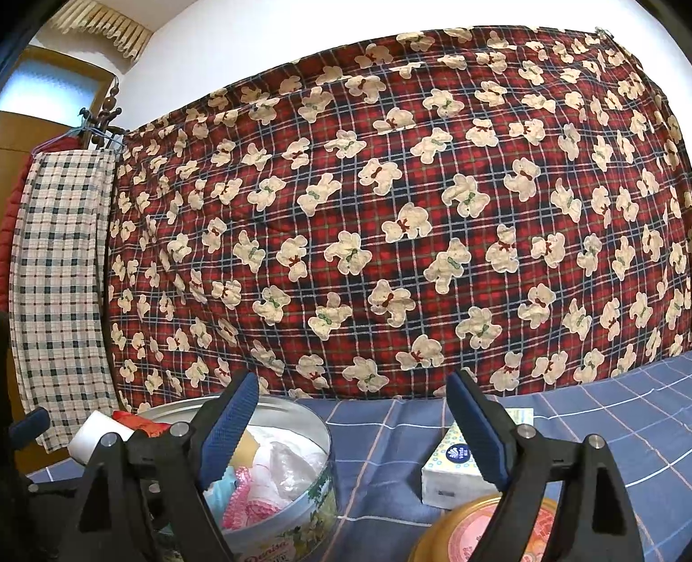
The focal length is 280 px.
What's farther from the viewpoint: the tin at (299,522) or the tissue pack at (456,473)?
=> tissue pack
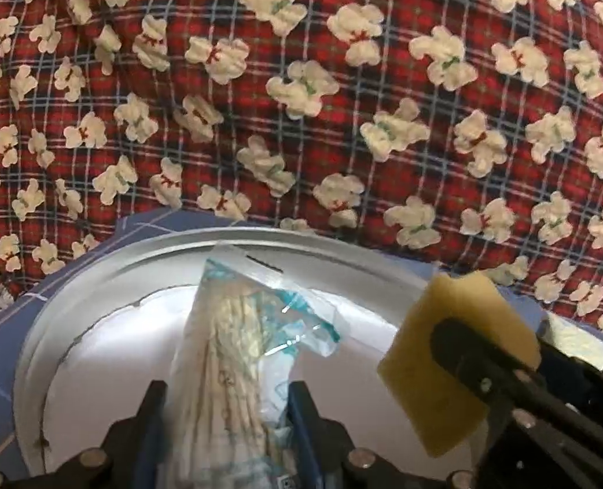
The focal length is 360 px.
What's farther from the viewpoint: the red plaid quilt at (296,80) or the sponge at (440,363)?
=> red plaid quilt
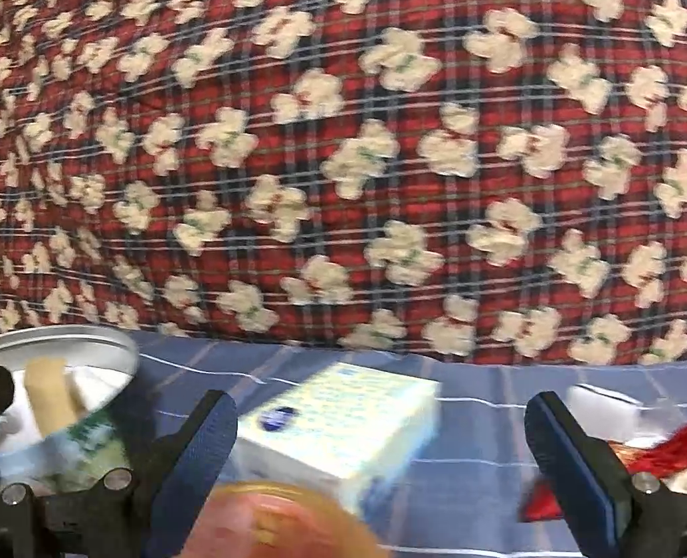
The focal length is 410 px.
What's farther from the viewpoint: the surface at (160,403) or the surface at (192,306)?
=> surface at (192,306)
